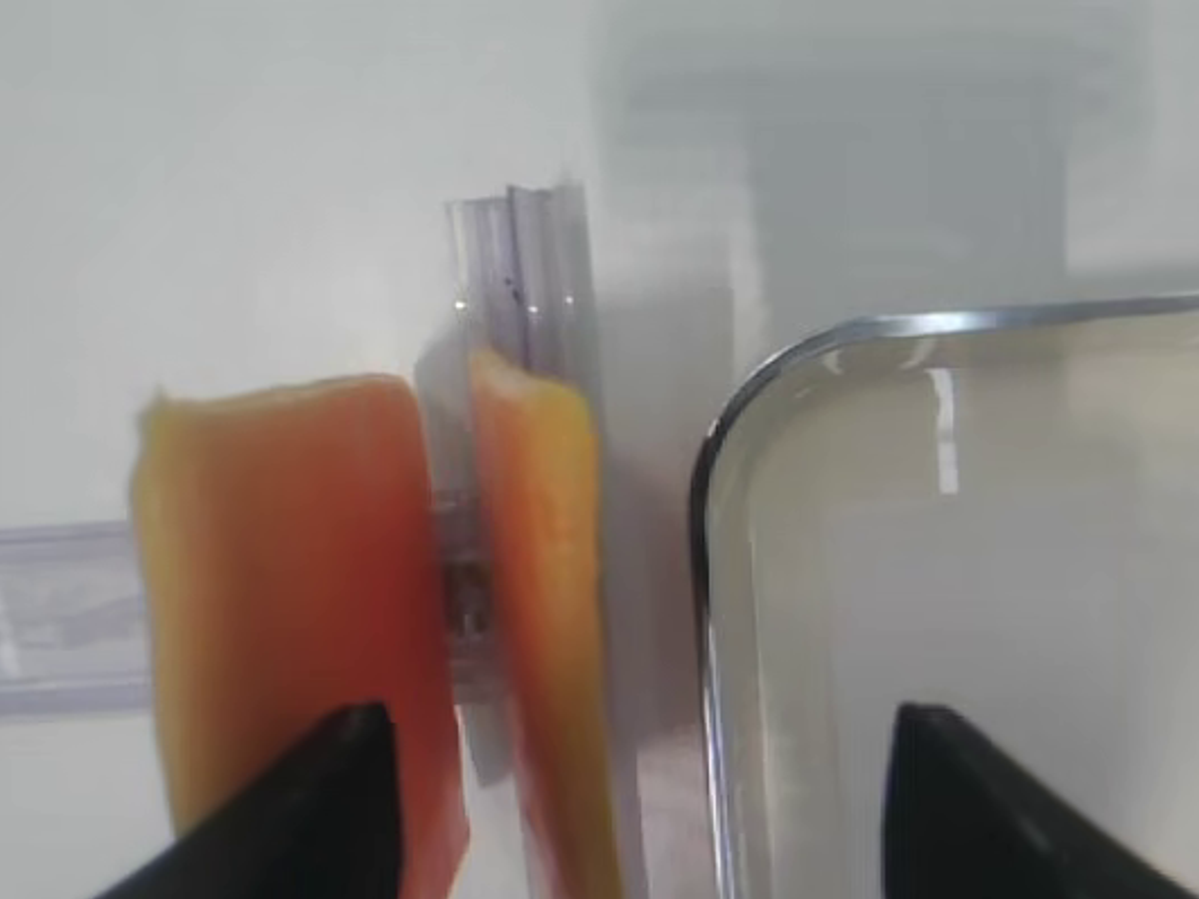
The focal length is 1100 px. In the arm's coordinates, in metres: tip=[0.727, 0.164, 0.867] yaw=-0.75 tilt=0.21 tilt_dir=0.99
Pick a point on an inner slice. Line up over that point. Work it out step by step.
Inner slice: at (552, 681)
Going straight down, the gripper lands at: (642, 748)
Gap right in the picture ≈ -0.008 m
Gap up in the picture ≈ 0.013 m
Picture right, in the arm's axes = (cos(yaw), sin(yaw)) = (cos(-0.75), sin(-0.75)) = (0.732, -0.682)
Picture up, in the arm's axes = (-sin(yaw), cos(yaw)) = (0.682, 0.732)
Move = gap right * picture right + gap up * picture up = -0.008 * (0.732, -0.682) + 0.013 * (0.682, 0.732) = (0.003, 0.015) m
Target = tip + move = (0.727, 0.164) + (0.003, 0.015) = (0.730, 0.179) m
Length of the move = sqrt(0.003^2 + 0.015^2) = 0.015 m
Lined up before the move (within 0.02 m)? 0.015 < 0.02, so yes
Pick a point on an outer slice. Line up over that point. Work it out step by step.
Outer slice: at (281, 588)
Going straight down, the gripper lands at: (642, 748)
Gap right in the picture ≈ -0.037 m
Gap up in the picture ≈ 0.019 m
Picture right, in the arm's axes = (cos(yaw), sin(yaw)) = (cos(-0.75), sin(-0.75)) = (0.732, -0.682)
Picture up, in the arm's axes = (-sin(yaw), cos(yaw)) = (0.682, 0.732)
Move = gap right * picture right + gap up * picture up = -0.037 * (0.732, -0.682) + 0.019 * (0.682, 0.732) = (-0.014, 0.039) m
Target = tip + move = (0.727, 0.164) + (-0.014, 0.039) = (0.713, 0.203) m
Length of the move = sqrt((-0.014)^2 + 0.039^2) = 0.041 m
Lined up before the move (within 0.02 m)? 0.041 >= 0.02, so no
